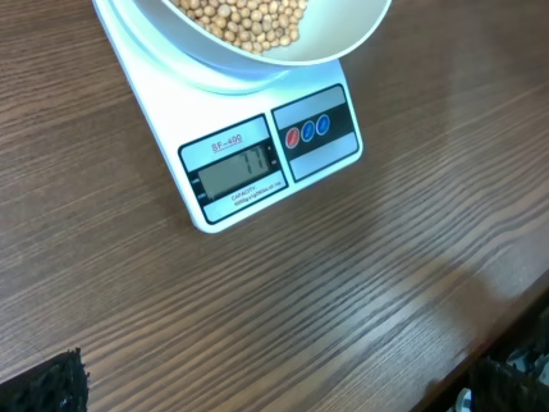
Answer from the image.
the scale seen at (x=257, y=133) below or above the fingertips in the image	above
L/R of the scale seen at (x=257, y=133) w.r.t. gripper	left
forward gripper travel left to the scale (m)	0.21
